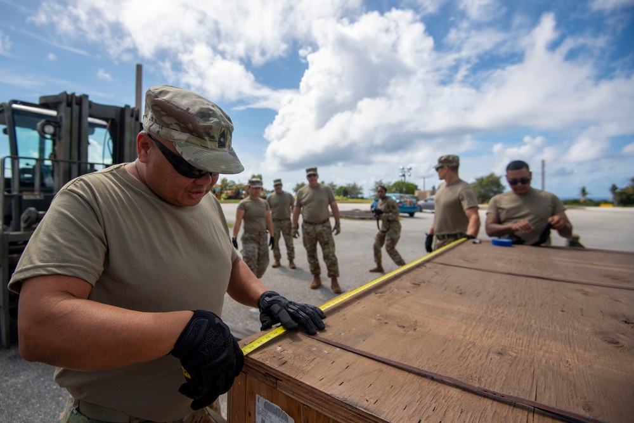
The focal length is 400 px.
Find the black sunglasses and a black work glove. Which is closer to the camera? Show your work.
Black sunglasses: at (180, 162), depth: about 80.7 cm
Black work glove: at (207, 358), depth: about 69.5 cm
Comparison: 69.5 < 80.7
Closer to the camera: black work glove
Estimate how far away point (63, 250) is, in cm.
66.7
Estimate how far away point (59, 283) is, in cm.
65.1
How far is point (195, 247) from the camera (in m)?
0.885
